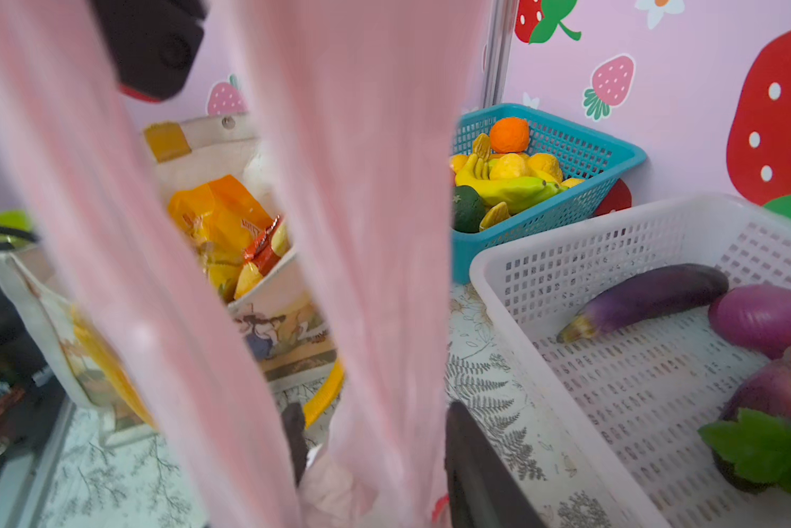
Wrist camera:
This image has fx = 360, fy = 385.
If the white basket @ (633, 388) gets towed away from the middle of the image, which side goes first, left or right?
right
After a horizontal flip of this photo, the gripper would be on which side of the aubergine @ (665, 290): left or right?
right
